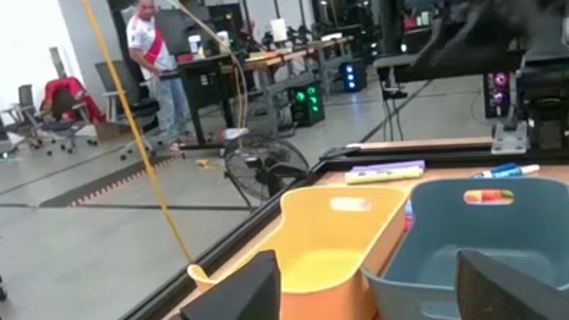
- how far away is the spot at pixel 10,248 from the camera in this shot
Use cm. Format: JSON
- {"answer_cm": 289}
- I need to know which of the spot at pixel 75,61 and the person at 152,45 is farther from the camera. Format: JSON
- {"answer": "spot at pixel 75,61"}
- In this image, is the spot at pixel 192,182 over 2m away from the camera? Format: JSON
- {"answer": true}
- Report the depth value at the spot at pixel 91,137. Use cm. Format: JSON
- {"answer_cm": 479}
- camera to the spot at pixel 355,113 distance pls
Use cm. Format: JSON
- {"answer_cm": 418}
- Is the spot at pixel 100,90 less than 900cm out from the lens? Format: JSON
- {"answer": true}
